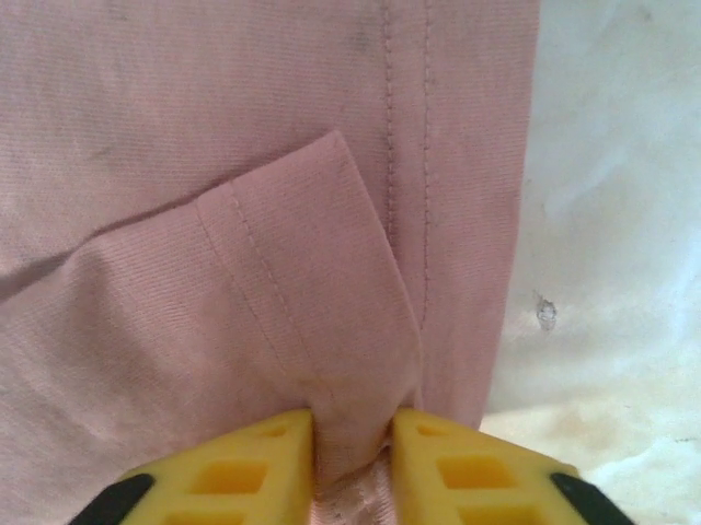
Would lining up on the pink shirt seen at column 220, row 164 mean heading right?
A) No
B) Yes

A

Measured only along the gripper's pointing direction, how far away from the fingertips is the pink shirt seen at column 220, row 164?

7 mm

